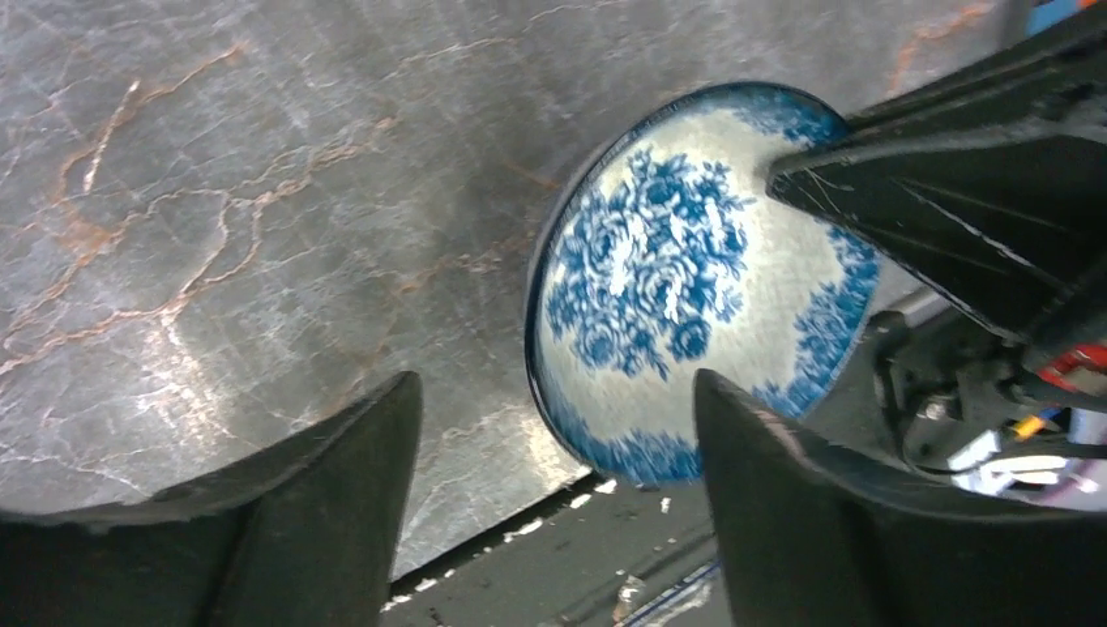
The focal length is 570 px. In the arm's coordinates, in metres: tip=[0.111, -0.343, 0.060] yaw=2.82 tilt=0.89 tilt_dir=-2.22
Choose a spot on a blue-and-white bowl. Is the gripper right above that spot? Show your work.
Blue-and-white bowl: pixel (693, 277)
Going straight down, the gripper lands at: (546, 381)
Error right in the image ~ 0.065 m
Error up in the image ~ 0.029 m
Image right, in the arm's axes = (cos(yaw), sin(yaw)) = (cos(2.82), sin(2.82)) = (-0.949, 0.316)
Image up, in the arm's axes = (-sin(yaw), cos(yaw)) = (-0.316, -0.949)
Move = error right * image right + error up * image up = 0.065 * (-0.949, 0.316) + 0.029 * (-0.316, -0.949) = (-0.071, -0.007) m
Target = tip + move = (0.111, -0.343) + (-0.071, -0.007) = (0.040, -0.350) m
Distance to move = sqrt((-0.071)**2 + (-0.007)**2) = 0.071 m
Lined up (within 0.02 m)? 0.071 >= 0.02, so no
